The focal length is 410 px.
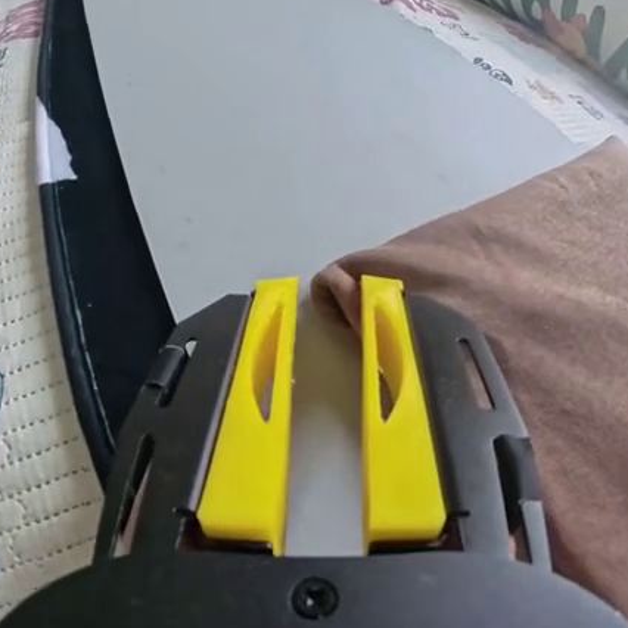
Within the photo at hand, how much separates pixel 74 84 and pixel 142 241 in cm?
20.3

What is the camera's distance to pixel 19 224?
21.3cm

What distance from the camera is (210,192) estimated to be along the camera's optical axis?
0.784 feet

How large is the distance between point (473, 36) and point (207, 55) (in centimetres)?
56.7

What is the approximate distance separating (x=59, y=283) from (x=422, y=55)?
49.5 centimetres

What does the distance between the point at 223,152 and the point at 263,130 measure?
43mm

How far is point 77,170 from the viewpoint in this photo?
0.762 feet

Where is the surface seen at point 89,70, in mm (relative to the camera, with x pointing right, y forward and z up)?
(-206, 299, 214)

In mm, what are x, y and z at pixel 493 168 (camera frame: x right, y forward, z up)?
(156, 324, 124)

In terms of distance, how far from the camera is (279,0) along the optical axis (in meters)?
0.490

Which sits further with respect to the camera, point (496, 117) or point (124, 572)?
point (496, 117)

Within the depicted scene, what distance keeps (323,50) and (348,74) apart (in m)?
0.058

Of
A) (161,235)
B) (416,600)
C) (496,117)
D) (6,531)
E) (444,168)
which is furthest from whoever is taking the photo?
(496,117)

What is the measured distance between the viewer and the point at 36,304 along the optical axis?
19.0 centimetres

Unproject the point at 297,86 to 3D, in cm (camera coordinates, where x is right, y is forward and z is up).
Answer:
(-1.7, 33.6, 20.4)

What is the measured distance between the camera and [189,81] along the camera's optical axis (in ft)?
1.014

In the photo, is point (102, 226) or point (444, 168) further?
point (444, 168)

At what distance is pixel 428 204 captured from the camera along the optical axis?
0.900 feet

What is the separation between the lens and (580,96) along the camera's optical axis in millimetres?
596

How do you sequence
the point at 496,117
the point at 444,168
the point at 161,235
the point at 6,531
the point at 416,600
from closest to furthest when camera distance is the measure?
the point at 416,600 < the point at 6,531 < the point at 161,235 < the point at 444,168 < the point at 496,117

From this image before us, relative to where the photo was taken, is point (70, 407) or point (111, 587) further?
point (70, 407)

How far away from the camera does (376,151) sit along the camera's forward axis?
29.9cm

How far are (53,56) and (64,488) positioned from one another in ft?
1.276
